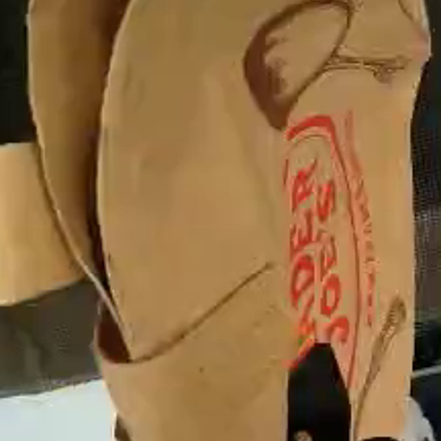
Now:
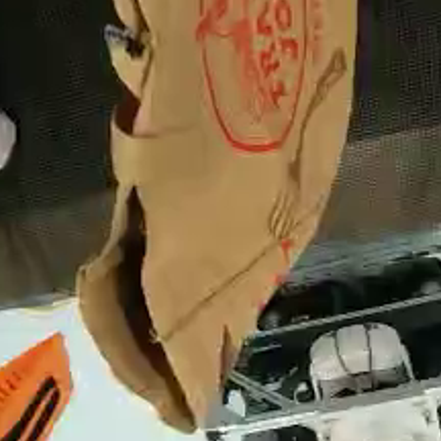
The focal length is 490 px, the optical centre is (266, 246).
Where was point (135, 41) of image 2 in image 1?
moved
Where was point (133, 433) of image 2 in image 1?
out of view
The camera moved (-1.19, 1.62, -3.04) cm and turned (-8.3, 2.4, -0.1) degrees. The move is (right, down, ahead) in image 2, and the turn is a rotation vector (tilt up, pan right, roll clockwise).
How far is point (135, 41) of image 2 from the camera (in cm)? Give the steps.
In image 1: it moved, so can't triangulate
Depth by eye ≈ 18.2 cm
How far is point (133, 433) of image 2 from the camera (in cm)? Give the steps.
In image 1: out of view, so can't triangulate
Depth by eye ≈ 153.2 cm
